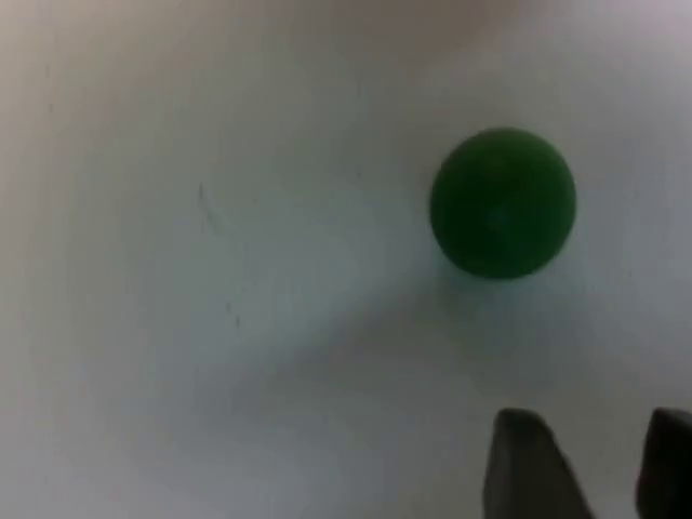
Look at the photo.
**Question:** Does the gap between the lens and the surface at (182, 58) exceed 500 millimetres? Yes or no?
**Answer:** No

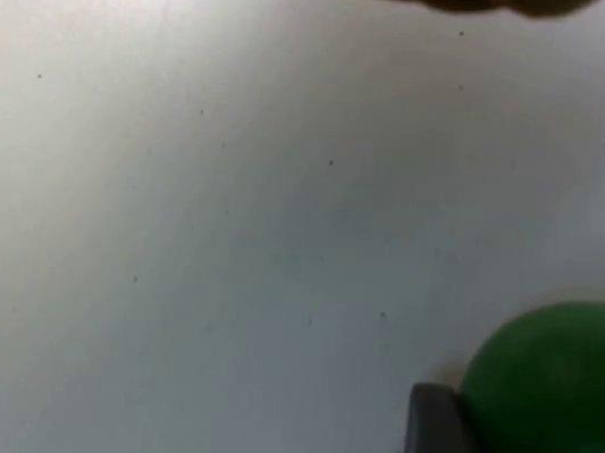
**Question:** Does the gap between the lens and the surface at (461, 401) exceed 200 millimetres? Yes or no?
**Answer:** No

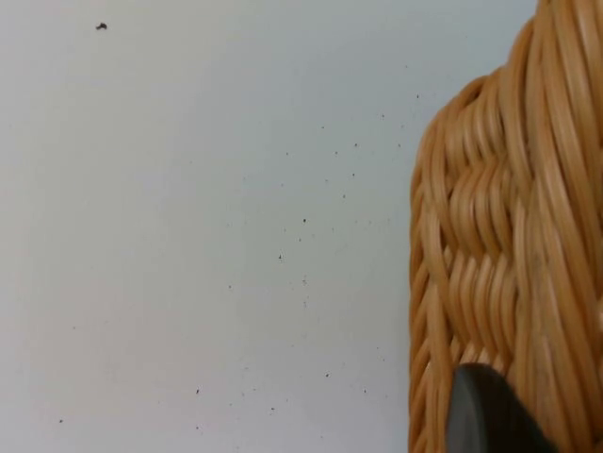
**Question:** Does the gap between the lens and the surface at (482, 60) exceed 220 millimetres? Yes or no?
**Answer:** Yes

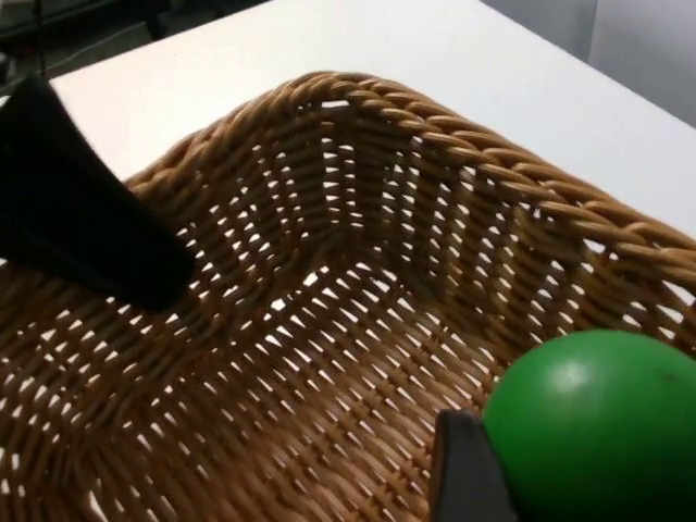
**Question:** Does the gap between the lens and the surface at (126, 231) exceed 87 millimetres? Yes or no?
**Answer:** Yes

